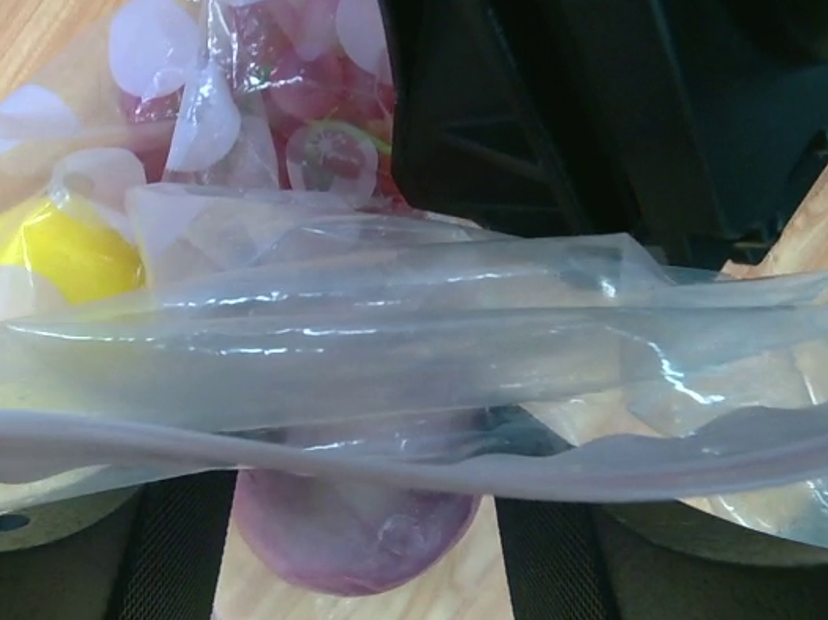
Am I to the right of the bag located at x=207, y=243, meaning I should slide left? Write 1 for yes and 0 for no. 1
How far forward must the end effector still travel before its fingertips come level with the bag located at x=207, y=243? 0.4 in
